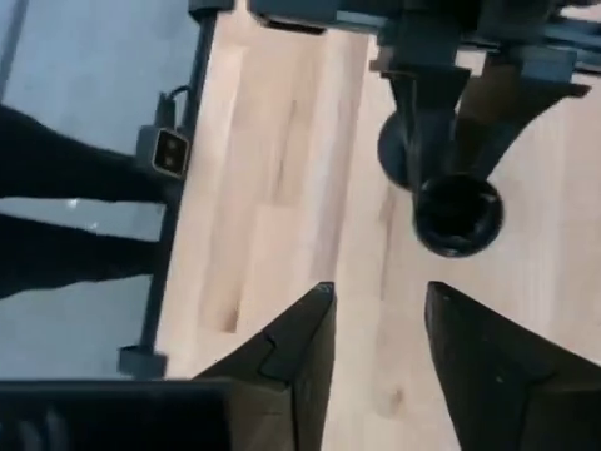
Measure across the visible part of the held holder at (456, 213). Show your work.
Actual size ≈ 3.6 cm
Edge pixels: (458, 174), (458, 257)
Size in pixels = 257 - 174 = 83 px
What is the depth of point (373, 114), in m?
0.399
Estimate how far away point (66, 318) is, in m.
1.443
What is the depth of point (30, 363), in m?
1.463
